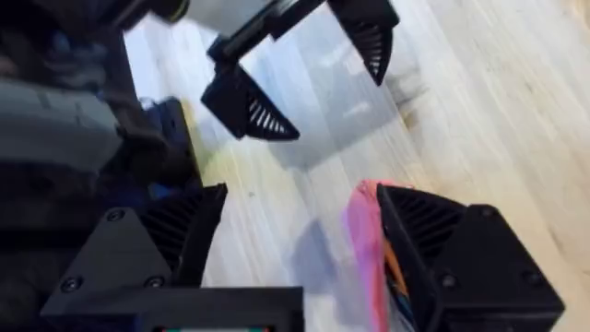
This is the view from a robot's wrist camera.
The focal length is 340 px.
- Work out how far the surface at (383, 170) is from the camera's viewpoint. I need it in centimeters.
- 42.1 centimeters
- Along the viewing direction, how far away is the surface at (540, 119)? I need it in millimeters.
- 387 millimeters
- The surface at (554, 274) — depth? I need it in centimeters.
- 35.5 centimeters
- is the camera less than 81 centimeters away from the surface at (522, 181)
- Yep
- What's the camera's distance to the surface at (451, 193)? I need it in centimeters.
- 39.7 centimeters
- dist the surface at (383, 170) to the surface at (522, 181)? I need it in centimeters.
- 15.2 centimeters
